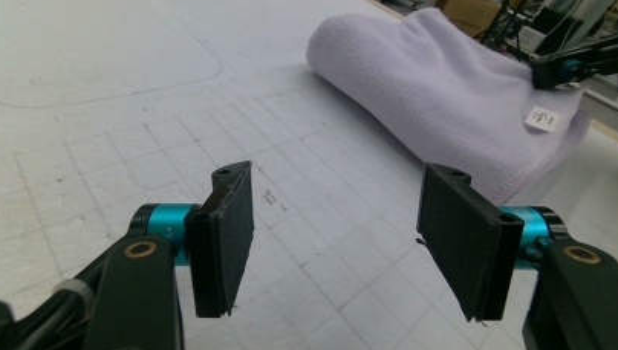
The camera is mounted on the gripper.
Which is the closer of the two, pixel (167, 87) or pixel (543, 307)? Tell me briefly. Pixel (543, 307), by the look of it.
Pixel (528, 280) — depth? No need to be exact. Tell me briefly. Approximately 178 millimetres.
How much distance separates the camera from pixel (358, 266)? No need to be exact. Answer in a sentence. That's 156 millimetres.
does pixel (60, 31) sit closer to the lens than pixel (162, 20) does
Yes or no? yes
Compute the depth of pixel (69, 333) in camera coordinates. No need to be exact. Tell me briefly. Roughly 58 millimetres.
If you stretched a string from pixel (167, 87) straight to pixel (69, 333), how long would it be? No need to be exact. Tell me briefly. Somewhere around 188 millimetres.
